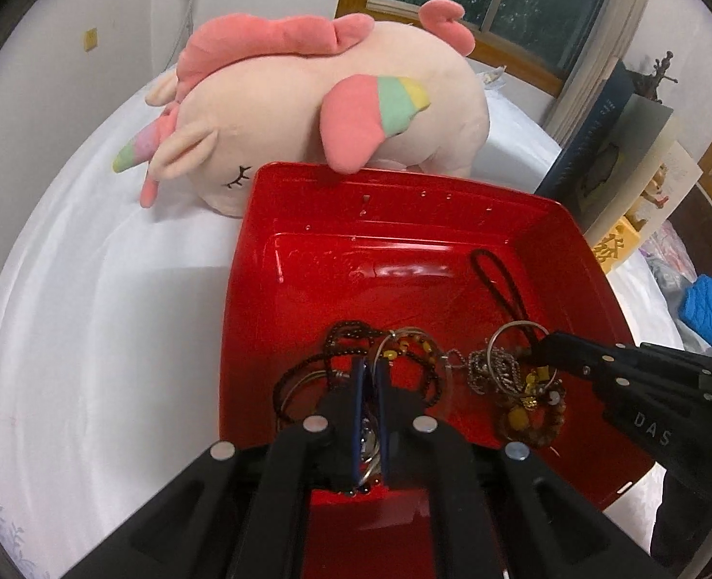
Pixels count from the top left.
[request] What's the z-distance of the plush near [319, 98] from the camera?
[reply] 0.154 m.
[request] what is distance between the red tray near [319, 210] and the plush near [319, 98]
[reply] 0.080 m.
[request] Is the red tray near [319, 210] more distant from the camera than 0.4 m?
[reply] No.
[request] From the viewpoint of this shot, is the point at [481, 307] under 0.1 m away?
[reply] No.
